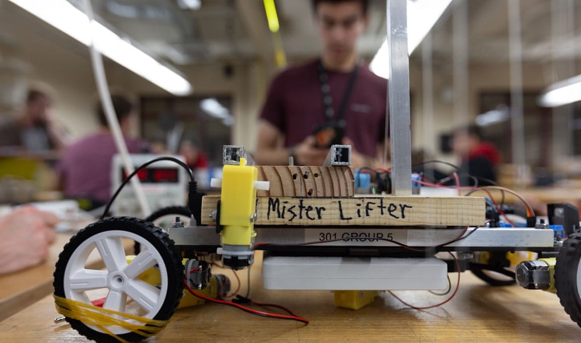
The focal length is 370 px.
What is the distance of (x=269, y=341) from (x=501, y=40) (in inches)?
260

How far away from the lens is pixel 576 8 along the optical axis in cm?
448

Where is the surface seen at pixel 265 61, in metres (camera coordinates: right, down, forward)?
(-0.41, -1.77, 6.00)

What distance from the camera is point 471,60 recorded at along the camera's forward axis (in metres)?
6.68

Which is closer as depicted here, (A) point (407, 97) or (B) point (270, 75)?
(A) point (407, 97)

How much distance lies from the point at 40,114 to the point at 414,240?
424 cm

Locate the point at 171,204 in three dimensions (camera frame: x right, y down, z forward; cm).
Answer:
(-38, 10, 120)

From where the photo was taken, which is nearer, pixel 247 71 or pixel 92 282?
pixel 92 282

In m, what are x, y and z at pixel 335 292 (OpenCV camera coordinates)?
(0.07, 0.18, 0.55)

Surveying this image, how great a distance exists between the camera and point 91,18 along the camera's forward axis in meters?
0.73

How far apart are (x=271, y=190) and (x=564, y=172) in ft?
19.7

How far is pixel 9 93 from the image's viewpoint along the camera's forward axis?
437cm

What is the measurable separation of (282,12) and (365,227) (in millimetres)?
4793

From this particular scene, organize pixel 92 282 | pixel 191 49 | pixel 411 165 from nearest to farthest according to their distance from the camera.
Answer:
1. pixel 92 282
2. pixel 411 165
3. pixel 191 49

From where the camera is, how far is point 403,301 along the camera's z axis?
588 millimetres

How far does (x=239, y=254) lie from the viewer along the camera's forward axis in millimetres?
396

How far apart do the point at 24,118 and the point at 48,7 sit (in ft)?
7.63

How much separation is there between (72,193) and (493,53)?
264 inches

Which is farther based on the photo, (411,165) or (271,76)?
(271,76)

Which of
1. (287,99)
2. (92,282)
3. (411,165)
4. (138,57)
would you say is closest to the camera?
(92,282)

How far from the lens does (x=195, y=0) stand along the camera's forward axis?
13.1 ft

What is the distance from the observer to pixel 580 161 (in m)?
5.63

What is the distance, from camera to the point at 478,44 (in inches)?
230
